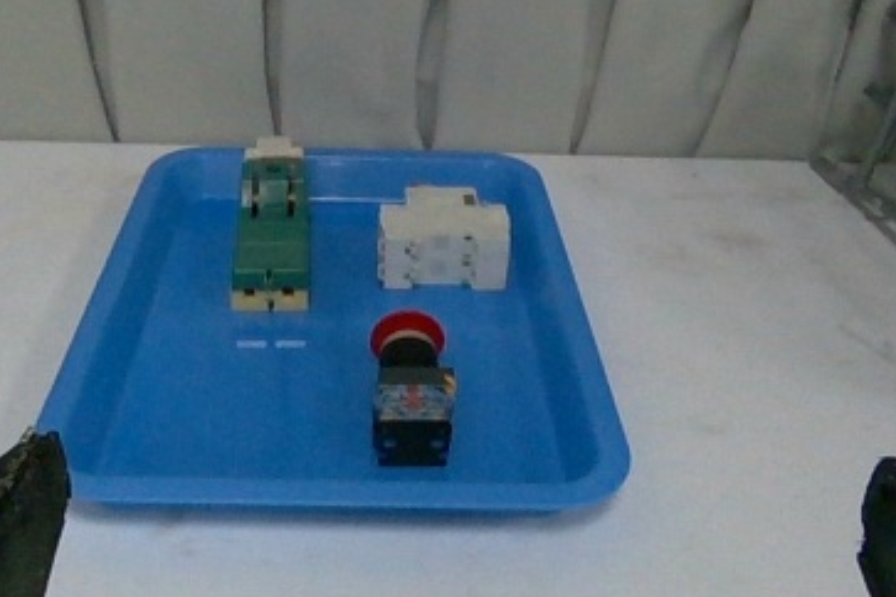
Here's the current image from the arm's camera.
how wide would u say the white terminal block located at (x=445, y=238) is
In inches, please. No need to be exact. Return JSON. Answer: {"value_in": 3}
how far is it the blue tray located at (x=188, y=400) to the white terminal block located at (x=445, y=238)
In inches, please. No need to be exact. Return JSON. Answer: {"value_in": 7}
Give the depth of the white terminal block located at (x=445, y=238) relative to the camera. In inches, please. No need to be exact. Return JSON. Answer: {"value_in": 23}
